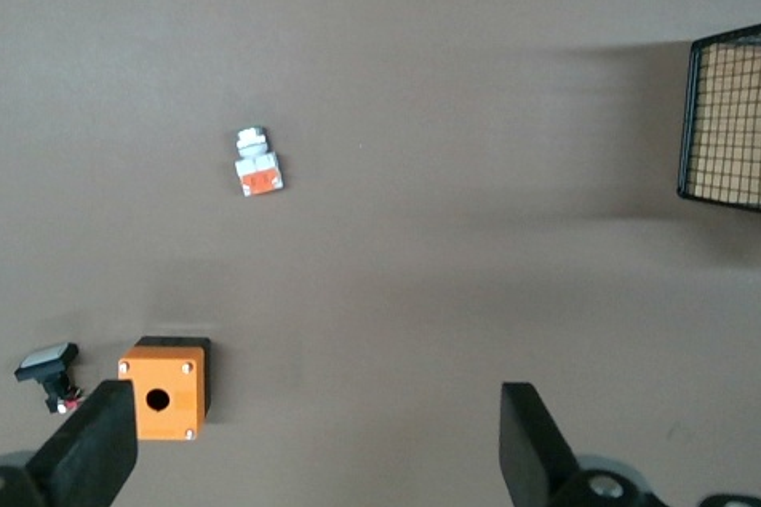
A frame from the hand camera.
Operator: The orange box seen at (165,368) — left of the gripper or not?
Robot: yes
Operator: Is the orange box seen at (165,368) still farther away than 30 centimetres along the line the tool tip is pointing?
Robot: yes
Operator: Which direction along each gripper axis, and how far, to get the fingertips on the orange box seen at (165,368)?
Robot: left: 16.5 centimetres, down: 14.2 centimetres, forward: 38.9 centimetres
